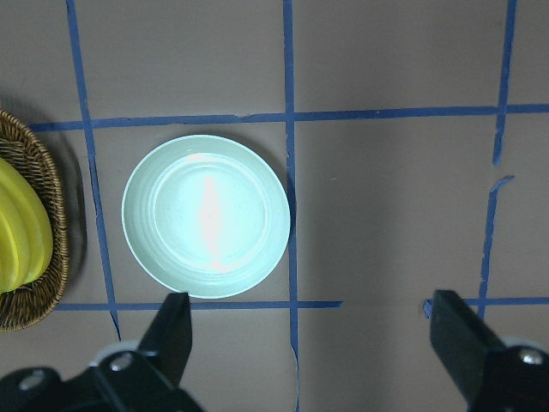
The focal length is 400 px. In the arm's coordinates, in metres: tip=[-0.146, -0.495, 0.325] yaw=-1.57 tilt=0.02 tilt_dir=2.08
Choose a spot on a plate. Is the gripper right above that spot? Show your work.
Plate: at (207, 210)
Spot straight below the gripper: (301, 178)
Error right in the picture ≈ -0.115 m
Error up in the picture ≈ -0.038 m
Picture right, in the arm's axes = (cos(yaw), sin(yaw)) = (cos(-1.57), sin(-1.57)) = (0.001, -1.000)
Picture up, in the arm's axes = (-sin(yaw), cos(yaw)) = (1.000, 0.001)
Move = error right * picture right + error up * picture up = -0.115 * (0.001, -1.000) + (-0.038) * (1.000, 0.001) = (-0.038, 0.115) m
New position = tip + move = (-0.146, -0.495) + (-0.038, 0.115) = (-0.184, -0.380) m
Distance to move = sqrt((-0.038)^2 + 0.115^2) = 0.121 m
Lined up (within 0.02 m)? 0.121 >= 0.02, so no
